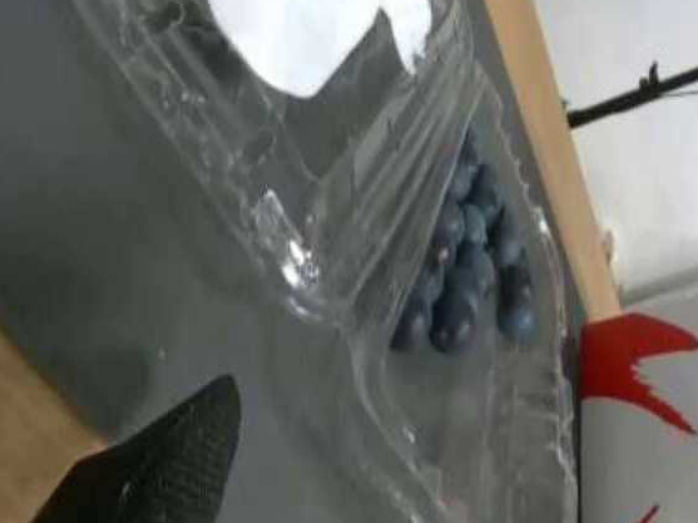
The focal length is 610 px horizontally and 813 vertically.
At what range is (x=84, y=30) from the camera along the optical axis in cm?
14.0

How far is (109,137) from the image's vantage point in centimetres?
13.9

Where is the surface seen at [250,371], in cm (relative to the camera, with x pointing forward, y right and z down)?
(15.9, -2.5, 2.2)

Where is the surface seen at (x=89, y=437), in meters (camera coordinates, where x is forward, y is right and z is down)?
(0.119, -0.048, 0.025)

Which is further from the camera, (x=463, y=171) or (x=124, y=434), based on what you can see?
(x=463, y=171)

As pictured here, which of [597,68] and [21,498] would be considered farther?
[597,68]

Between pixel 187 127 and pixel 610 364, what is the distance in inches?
15.57

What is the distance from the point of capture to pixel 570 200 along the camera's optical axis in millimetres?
618

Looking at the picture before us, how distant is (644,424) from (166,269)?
36.4cm

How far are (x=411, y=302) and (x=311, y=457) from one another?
0.234ft

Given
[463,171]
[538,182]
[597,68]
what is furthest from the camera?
[597,68]

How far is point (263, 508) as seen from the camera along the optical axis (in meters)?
0.152

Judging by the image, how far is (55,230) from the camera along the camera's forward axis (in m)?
0.124

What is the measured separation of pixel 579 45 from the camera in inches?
106.31

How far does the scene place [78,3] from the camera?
140 millimetres

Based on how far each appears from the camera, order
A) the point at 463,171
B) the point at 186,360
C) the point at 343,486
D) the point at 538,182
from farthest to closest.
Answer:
1. the point at 538,182
2. the point at 463,171
3. the point at 343,486
4. the point at 186,360

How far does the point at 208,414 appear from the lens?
0.355 feet

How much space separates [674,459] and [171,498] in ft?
1.207

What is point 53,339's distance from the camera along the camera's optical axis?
0.386 ft

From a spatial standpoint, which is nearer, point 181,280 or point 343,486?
point 181,280

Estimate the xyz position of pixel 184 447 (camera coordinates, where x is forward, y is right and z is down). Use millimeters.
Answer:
(99, -26, 22)

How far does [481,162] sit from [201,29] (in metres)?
0.165

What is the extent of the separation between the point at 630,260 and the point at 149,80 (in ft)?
10.685
